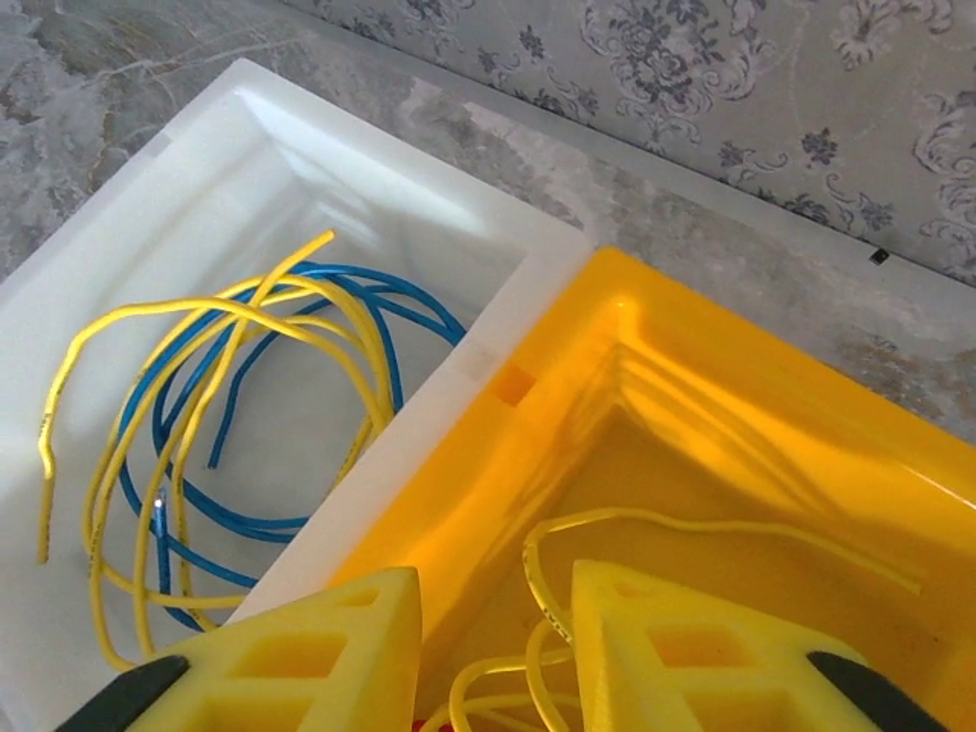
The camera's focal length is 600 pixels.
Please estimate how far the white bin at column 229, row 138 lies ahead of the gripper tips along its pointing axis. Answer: around 10.6 cm
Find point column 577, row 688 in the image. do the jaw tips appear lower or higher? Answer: higher
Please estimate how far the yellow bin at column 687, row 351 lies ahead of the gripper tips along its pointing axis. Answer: around 3.3 cm
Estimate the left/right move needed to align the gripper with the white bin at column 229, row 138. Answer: 7.3 cm to the left
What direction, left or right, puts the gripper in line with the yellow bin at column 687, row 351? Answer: right
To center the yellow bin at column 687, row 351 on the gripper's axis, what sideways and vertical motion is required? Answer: 3.6 cm to the right, 2.7 cm up
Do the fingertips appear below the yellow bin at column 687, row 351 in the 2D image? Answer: yes
